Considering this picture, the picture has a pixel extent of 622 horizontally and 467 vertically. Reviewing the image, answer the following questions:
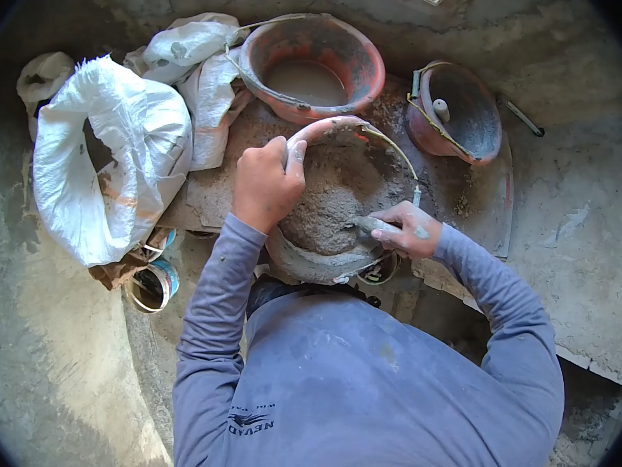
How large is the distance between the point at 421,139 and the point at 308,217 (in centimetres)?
39.4

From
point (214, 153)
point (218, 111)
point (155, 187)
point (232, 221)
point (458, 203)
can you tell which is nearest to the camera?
point (232, 221)

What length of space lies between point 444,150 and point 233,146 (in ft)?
1.75

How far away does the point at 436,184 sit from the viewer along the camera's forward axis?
0.65m

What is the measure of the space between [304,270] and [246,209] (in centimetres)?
15.5

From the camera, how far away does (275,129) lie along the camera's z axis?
0.56 m

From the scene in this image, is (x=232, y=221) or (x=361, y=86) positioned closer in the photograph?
(x=232, y=221)

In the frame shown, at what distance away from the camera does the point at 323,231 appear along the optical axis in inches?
17.57

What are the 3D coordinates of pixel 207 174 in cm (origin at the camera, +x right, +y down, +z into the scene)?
(-25.8, -14.8, 54.6)

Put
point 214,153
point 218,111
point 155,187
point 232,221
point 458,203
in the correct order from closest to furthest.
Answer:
point 232,221, point 155,187, point 218,111, point 214,153, point 458,203

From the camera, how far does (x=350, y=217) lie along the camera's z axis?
0.44 m

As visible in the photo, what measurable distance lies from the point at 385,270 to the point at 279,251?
3.565 feet

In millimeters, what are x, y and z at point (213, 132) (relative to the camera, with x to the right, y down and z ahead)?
(-206, -216, 447)

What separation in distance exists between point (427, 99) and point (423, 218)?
290mm

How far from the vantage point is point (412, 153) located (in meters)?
0.63

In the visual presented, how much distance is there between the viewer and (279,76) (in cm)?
49.2

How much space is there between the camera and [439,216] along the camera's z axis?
0.66m

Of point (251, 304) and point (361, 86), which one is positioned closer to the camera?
point (361, 86)

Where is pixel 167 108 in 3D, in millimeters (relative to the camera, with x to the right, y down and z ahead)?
(-258, -229, 333)

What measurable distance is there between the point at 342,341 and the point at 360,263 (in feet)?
0.54

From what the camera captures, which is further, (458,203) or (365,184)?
(458,203)

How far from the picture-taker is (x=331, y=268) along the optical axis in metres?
0.44

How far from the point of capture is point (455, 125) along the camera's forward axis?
59.0 centimetres
